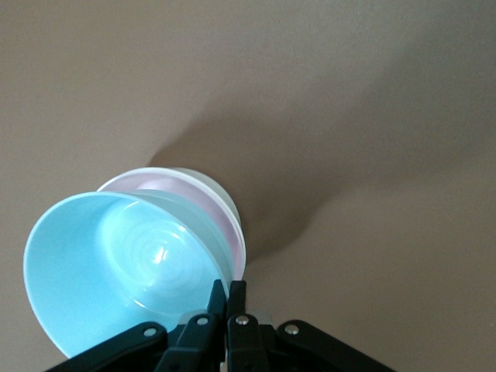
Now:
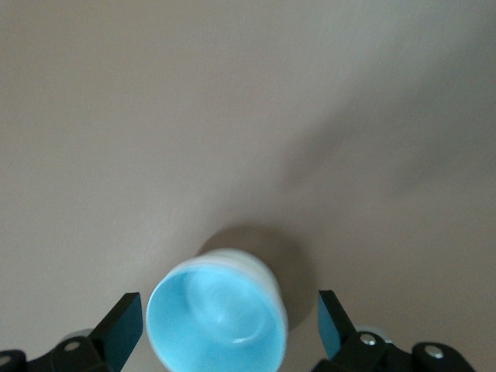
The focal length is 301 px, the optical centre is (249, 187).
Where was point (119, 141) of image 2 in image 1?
[26, 40]
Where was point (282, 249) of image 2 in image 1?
[242, 159]
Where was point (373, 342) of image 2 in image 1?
on the gripper
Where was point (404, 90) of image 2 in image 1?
out of view
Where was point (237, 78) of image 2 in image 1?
out of view
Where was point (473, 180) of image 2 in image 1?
[469, 42]
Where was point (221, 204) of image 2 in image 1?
[163, 111]
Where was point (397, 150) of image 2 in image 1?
[373, 13]
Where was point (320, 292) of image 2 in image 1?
on the gripper
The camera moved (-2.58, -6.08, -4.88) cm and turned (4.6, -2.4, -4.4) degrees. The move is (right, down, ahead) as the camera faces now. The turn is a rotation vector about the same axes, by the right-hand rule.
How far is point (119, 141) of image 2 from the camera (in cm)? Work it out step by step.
Match in image 1: (26, 40)
Lens distortion: small
Without the rotation = (26, 40) rotated by (-4.6, 2.4, 4.4) degrees = (63, 58)
Shift in y = 58 - 141 = -83 px
Pixels from centre = 58 - 187 = -129 px
Depth = (focal length · move down - pixels from centre · move ahead) / shift = (301 · (-6.08) - (-129) · (-4.88)) / (-83) = (-1830.08 - 629.52) / (-83) = -2459.6 / (-83) = 29.6 cm
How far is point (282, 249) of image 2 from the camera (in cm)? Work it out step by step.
Match in image 1: (242, 159)
Lens distortion: small
Without the rotation = (242, 159) rotated by (-4.6, 2.4, 4.4) degrees = (256, 183)
Shift in y = 183 - 249 = -66 px
Pixels from centre = 183 - 187 = -4 px
Depth = (focal length · move down - pixels from centre · move ahead) / shift = (301 · (-6.08) - (-4) · (-4.88)) / (-66) = (-1830.08 - 19.52) / (-66) = -1849.6 / (-66) = 28.0 cm
